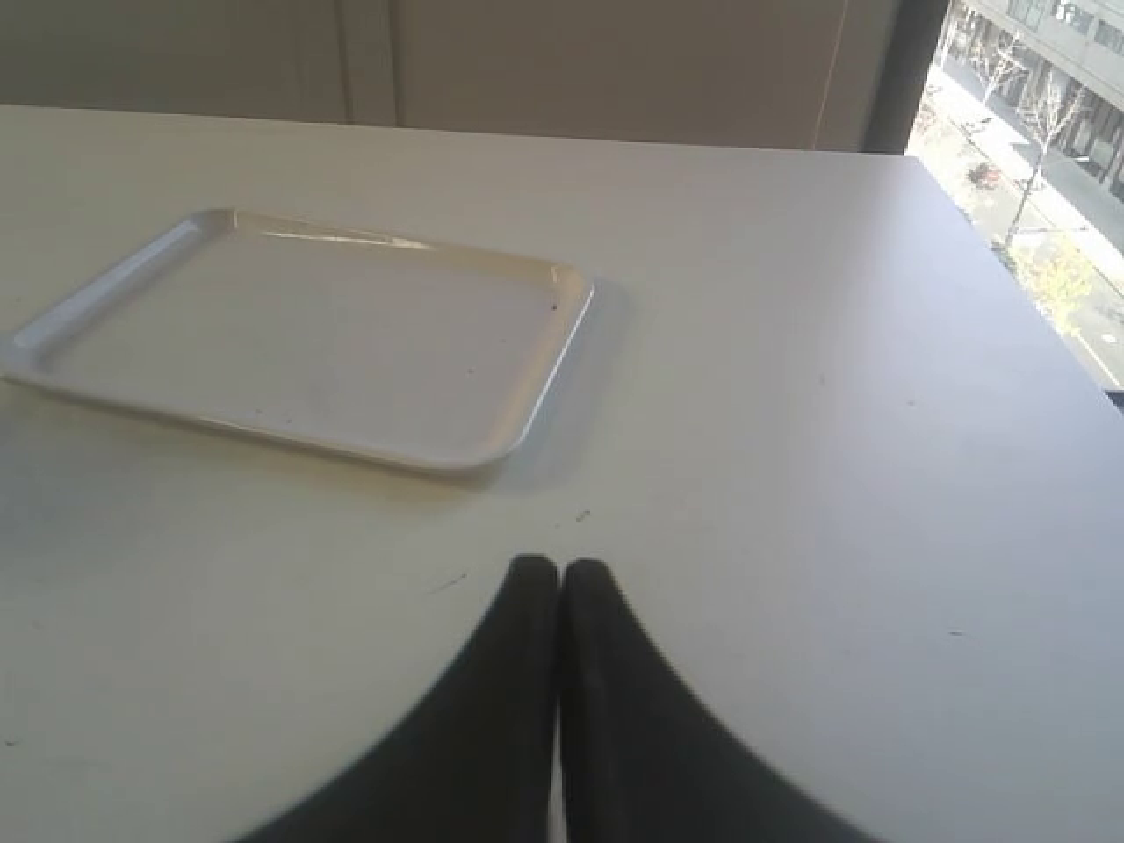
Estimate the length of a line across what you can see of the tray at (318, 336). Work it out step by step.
Real span ≈ 26.1 cm
Edges: (67, 298), (554, 377)
Apparent span = sqrt((554 - 67)^2 + (377 - 298)^2) = 493 px
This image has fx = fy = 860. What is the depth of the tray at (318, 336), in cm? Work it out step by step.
Depth = focal length * real span / apparent span = 860 * 26.1 / 493 = 45.5 cm
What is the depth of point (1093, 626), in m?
0.310
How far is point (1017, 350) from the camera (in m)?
0.457
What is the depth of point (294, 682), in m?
0.280
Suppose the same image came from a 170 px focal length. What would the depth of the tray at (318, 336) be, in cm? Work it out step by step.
Depth = focal length * real span / apparent span = 170 * 26.1 / 493 = 9.0 cm
